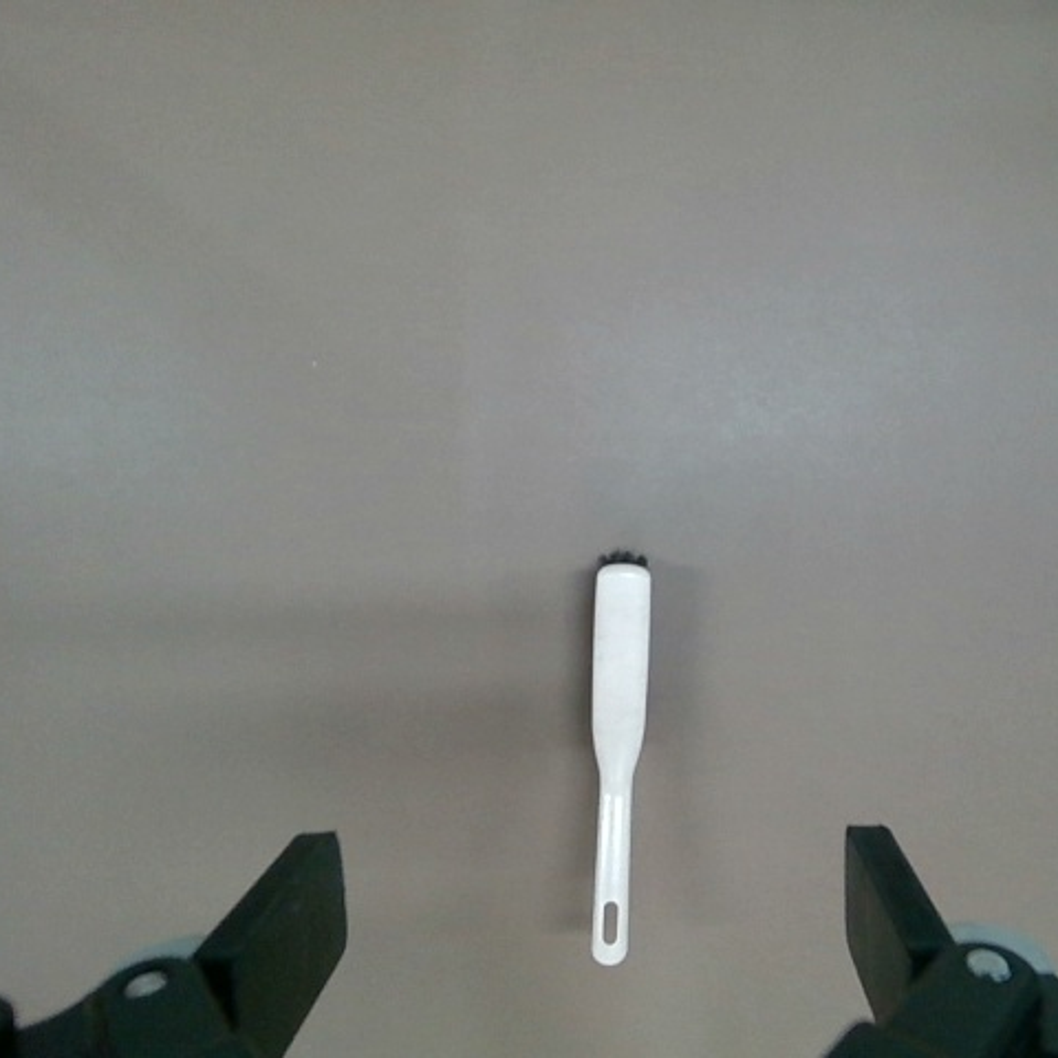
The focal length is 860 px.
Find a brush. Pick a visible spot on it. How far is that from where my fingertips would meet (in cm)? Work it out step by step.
Where the fingertips would meet: at (595, 843), depth ~ 16.4 cm
Brush: at (616, 739), depth ~ 61.3 cm
Forward = object depth - fingertip depth = 61.3 - 16.4 = 44.9 cm
Right of the fingertips ~ -1.5 cm
Down from the fingertips ~ 8.9 cm
Total distance = sqrt(forward**2 + right**2 + down**2) = sqrt(44.9**2 + (-1.5)**2 + 8.9**2) = 45.8 cm
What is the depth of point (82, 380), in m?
0.623
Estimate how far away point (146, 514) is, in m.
0.632
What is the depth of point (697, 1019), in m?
0.677
